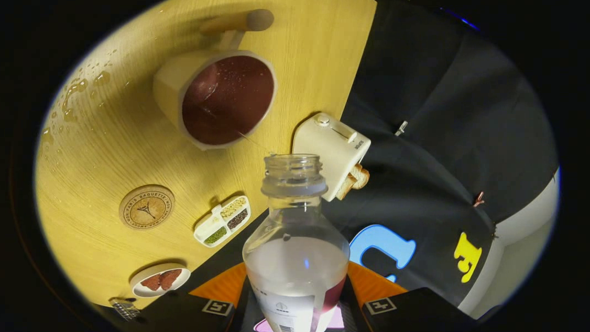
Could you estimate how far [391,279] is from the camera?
0.50 m

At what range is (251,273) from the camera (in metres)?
0.08

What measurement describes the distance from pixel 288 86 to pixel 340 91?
269 mm

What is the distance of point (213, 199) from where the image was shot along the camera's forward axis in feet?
1.12

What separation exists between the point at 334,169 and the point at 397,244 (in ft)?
1.73

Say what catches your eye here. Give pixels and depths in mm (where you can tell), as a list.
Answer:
- small plate (159,279)
- round wooden coaster (146,207): 194 mm
- wooden table (108,143)
- clear bottle (295,254)
- cream toaster (331,149): 388 mm
- cream cup (216,97): 169 mm

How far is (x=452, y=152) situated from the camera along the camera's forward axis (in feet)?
2.33

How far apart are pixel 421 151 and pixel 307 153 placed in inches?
33.41

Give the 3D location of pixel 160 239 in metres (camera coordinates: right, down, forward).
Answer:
(-0.264, 0.154, 0.249)

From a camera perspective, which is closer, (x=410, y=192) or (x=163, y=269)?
(x=163, y=269)

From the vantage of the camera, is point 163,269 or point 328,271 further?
point 163,269

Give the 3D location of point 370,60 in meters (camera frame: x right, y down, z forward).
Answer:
(0.361, -0.615, 0.688)

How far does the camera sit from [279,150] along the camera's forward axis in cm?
45.5

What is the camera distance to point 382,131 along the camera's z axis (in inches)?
37.93

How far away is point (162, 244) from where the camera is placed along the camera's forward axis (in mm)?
256

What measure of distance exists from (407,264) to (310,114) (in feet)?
2.48

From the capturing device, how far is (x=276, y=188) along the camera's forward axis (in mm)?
88

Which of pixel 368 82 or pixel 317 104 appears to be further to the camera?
pixel 368 82
